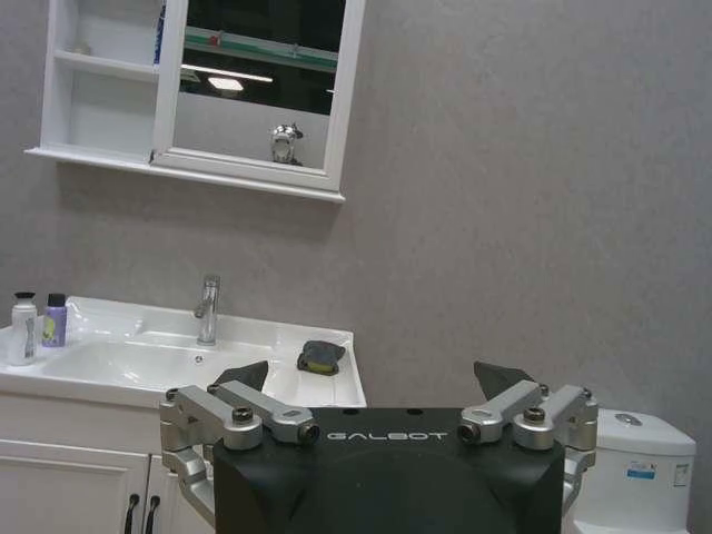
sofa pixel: not in view
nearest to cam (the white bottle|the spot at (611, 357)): the white bottle
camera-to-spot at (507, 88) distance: 43.9 in
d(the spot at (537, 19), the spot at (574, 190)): 17.6 in
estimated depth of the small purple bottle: 36.7 in
